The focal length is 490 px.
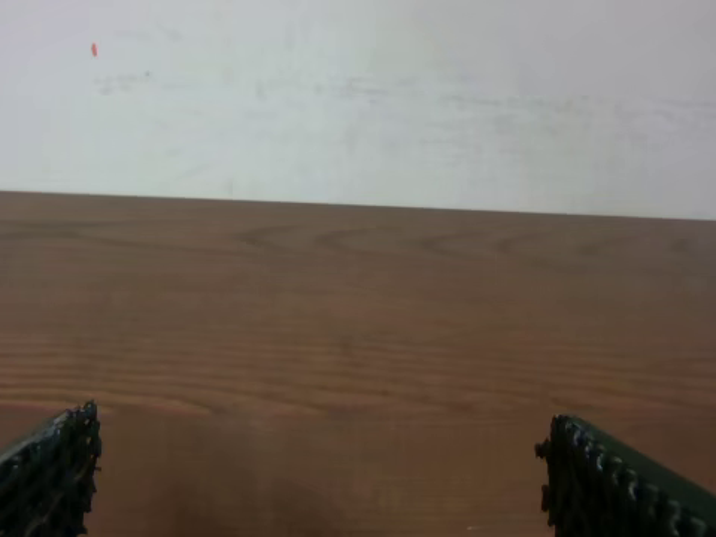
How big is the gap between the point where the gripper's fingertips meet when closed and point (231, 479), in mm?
207

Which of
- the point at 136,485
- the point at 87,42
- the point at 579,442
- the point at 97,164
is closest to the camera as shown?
the point at 579,442

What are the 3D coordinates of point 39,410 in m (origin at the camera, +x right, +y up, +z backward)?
(-0.200, -0.090, -0.291)

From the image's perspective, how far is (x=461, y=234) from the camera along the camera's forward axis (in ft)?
1.94

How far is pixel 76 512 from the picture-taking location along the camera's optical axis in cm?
8.3

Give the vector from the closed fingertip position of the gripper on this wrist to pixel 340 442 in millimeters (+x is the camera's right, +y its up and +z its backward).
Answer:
(-5, -75, -209)

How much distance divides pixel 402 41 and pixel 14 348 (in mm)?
475

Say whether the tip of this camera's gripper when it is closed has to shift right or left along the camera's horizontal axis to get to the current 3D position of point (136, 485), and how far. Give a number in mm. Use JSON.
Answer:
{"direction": "left", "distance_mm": 116}

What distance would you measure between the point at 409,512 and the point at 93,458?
0.716 feet

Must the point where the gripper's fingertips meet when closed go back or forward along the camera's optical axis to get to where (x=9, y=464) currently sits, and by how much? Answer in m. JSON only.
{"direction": "back", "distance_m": 0.026}

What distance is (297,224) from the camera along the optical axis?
56.3 cm

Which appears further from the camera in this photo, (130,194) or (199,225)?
(130,194)

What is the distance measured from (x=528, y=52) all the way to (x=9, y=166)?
61.5cm

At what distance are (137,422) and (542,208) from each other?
0.58 m

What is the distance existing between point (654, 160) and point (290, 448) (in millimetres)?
636

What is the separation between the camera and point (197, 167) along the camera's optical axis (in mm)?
572

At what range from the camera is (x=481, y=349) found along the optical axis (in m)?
0.40

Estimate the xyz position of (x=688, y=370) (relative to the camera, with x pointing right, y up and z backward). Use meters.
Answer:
(0.273, -0.085, -0.412)

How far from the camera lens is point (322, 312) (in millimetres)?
420

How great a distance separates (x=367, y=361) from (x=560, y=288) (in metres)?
0.24

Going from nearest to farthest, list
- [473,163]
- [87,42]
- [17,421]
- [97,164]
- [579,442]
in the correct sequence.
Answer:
[579,442], [17,421], [87,42], [97,164], [473,163]

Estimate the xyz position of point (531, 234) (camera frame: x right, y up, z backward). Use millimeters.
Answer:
(215, 42, -615)

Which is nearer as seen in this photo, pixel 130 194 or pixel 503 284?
pixel 503 284

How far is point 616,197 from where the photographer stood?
0.69 m

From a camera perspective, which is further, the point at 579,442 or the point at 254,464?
the point at 254,464

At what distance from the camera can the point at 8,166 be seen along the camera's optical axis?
0.54 meters

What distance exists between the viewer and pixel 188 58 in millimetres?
512
